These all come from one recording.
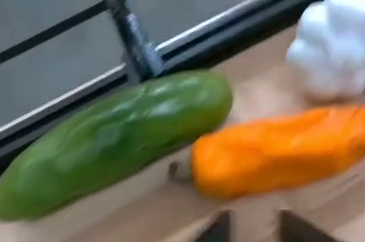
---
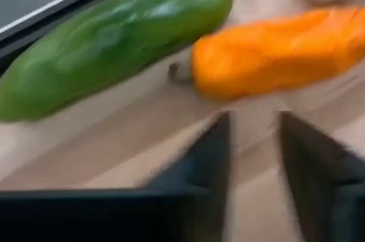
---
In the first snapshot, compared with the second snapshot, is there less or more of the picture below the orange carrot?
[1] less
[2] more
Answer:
1
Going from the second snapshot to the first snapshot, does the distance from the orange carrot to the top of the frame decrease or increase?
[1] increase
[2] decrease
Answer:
1
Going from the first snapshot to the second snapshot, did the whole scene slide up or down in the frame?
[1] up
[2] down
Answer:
1
